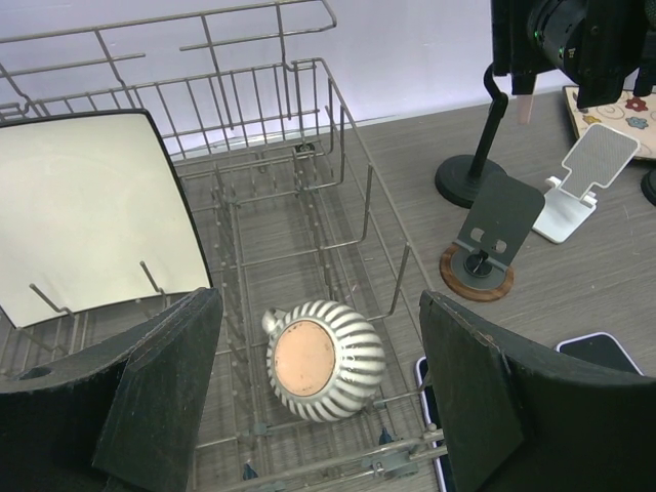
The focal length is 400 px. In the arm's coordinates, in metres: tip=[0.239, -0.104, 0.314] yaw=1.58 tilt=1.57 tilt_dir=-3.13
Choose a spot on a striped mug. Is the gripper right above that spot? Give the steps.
Striped mug: at (326, 358)
Where the gripper would land: (328, 467)
Error right in the image ≈ 0.000 m
Error up in the image ≈ 0.052 m
Image right, in the arm's axes = (cos(yaw), sin(yaw)) = (cos(1.58), sin(1.58)) = (-0.009, 1.000)
Image up, in the arm's axes = (-sin(yaw), cos(yaw)) = (-1.000, -0.009)
Move = error right × image right + error up × image up = 0.000 × (-0.009, 1.000) + 0.052 × (-1.000, -0.009) = (-0.052, 0.000) m
Goal = tip + move = (0.239, -0.104) + (-0.052, 0.000) = (0.187, -0.104) m
Distance to move = √((-0.052)² + 0.000²) = 0.052 m
Lined up (within 0.02 m)? 0.052 ≥ 0.02, so no
